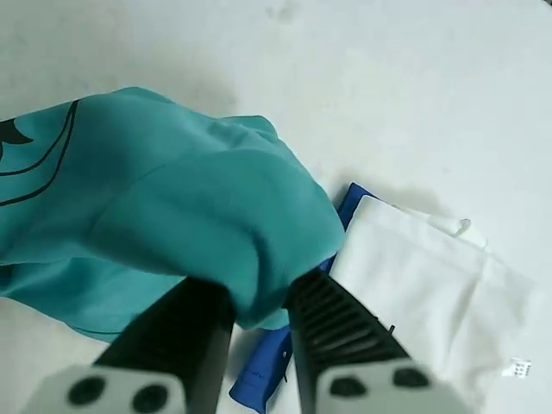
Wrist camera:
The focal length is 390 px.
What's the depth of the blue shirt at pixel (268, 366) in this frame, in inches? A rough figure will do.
roughly 10 inches
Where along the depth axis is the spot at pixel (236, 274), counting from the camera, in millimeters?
roughly 121 millimeters
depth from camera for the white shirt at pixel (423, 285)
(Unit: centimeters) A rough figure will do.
roughly 26 centimeters
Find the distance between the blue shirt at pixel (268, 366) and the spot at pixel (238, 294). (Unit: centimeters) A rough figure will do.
roughly 15 centimeters
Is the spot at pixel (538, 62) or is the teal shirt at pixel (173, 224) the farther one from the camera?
the spot at pixel (538, 62)
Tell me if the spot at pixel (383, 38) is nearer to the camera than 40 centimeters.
yes
